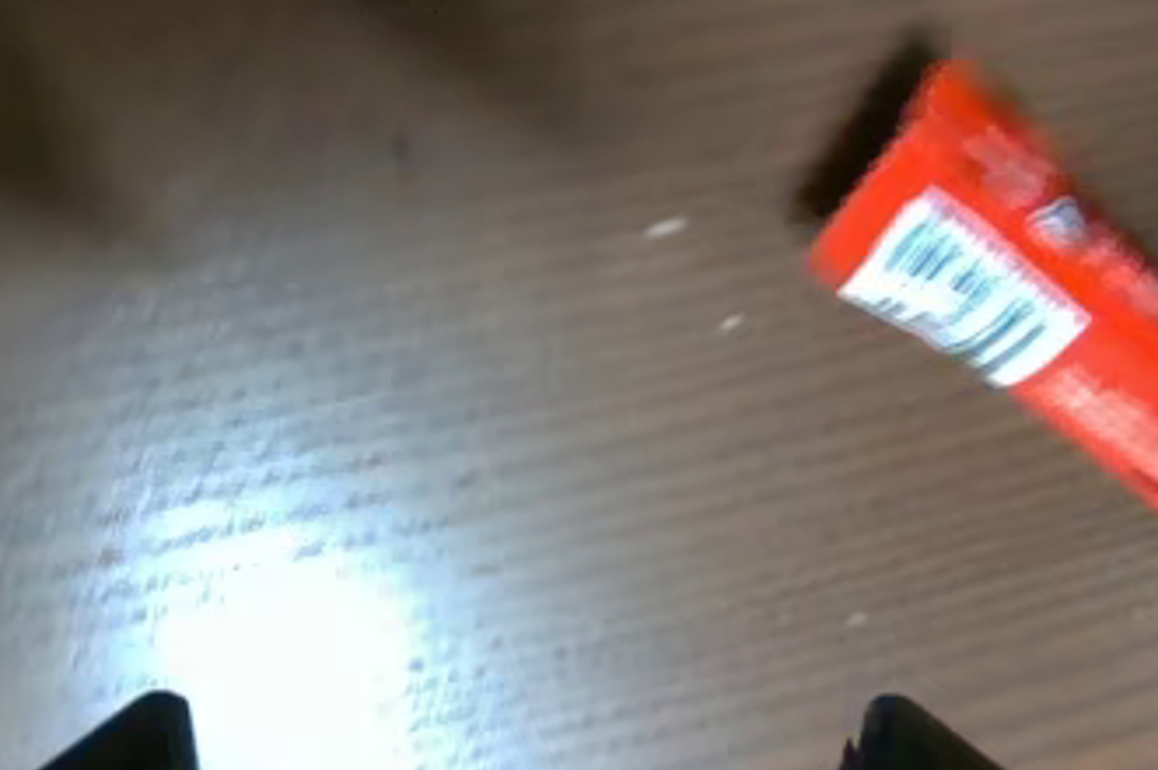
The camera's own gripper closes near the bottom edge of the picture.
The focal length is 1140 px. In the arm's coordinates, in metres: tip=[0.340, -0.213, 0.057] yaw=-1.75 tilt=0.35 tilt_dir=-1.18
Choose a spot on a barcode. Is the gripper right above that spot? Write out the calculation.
Barcode: at (942, 281)
Spot straight below the gripper: (364, 475)
Error right in the image ≈ 0.080 m
Error up in the image ≈ 0.027 m
Image right, in the arm's axes = (cos(yaw), sin(yaw)) = (cos(-1.75), sin(-1.75)) = (-0.178, -0.984)
Image up, in the arm's axes = (-sin(yaw), cos(yaw)) = (0.984, -0.178)
Move = error right × image right + error up × image up = 0.080 × (-0.178, -0.984) + 0.027 × (0.984, -0.178) = (0.012, -0.084) m
New position = tip + move = (0.340, -0.213) + (0.012, -0.084) = (0.352, -0.297) m
Length of the move = √(0.012² + (-0.084)²) = 0.085 m
Lined up (within 0.02 m)? 0.085 ≥ 0.02, so no
